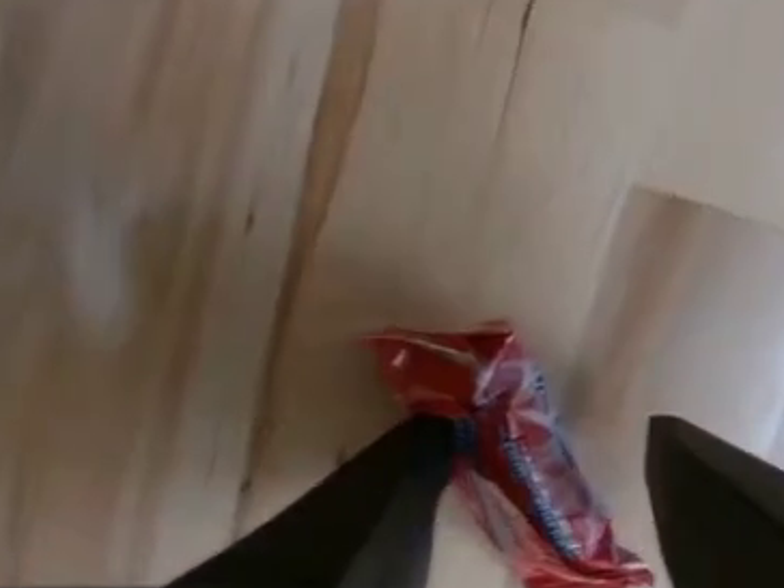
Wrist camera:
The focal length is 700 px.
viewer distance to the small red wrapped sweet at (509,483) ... 103 millimetres
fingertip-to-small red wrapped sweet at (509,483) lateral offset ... left 6 millimetres
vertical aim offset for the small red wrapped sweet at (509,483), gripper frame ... down 2 millimetres
